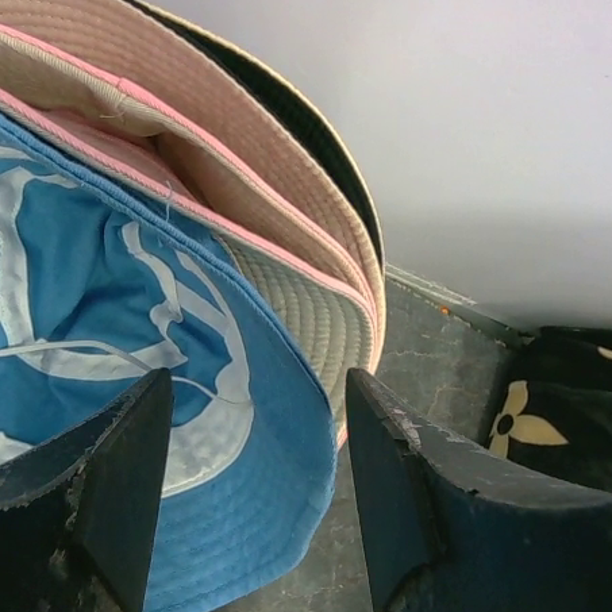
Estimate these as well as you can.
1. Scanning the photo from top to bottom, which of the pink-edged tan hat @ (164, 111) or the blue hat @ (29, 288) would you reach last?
the blue hat
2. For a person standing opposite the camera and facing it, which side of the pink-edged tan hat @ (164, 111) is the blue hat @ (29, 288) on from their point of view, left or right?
right
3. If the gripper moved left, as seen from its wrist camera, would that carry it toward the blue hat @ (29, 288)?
yes
